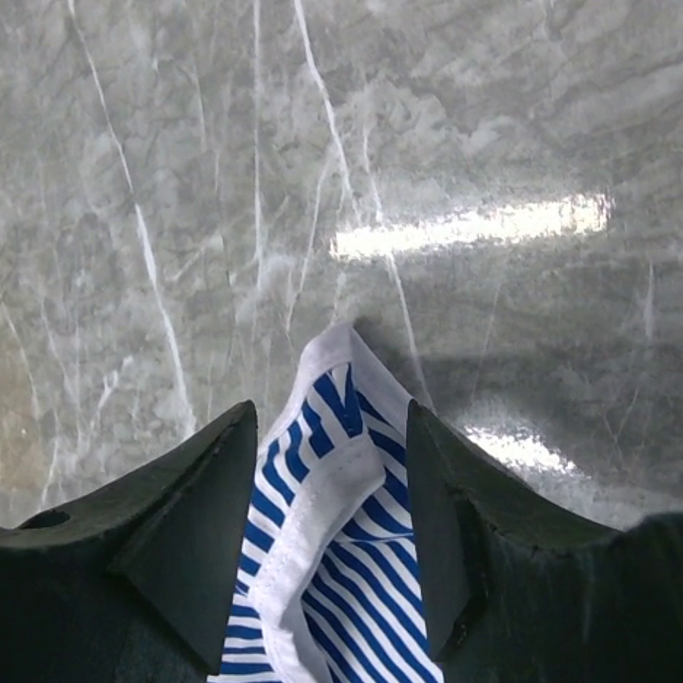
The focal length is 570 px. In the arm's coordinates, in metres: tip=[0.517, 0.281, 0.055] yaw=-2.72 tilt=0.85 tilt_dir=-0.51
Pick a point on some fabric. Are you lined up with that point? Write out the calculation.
Fabric: pixel (326, 622)
Where the gripper would land if lowered vertically: (392, 387)
Offset right in the image ≈ -0.027 m
Offset up in the image ≈ -0.094 m
Image right, in the arm's axes = (cos(yaw), sin(yaw)) = (cos(-2.72), sin(-2.72)) = (-0.912, -0.409)
Image up, in the arm's axes = (-sin(yaw), cos(yaw)) = (0.409, -0.912)
Move = offset right * image right + offset up * image up = -0.027 * (-0.912, -0.409) + (-0.094) * (0.409, -0.912) = (-0.014, 0.097) m
Goal = tip + move = (0.517, 0.281) + (-0.014, 0.097) = (0.503, 0.378) m
Length of the move = sqrt((-0.014)^2 + 0.097^2) = 0.098 m
Lined up (within 0.02 m)? 0.098 >= 0.02, so no
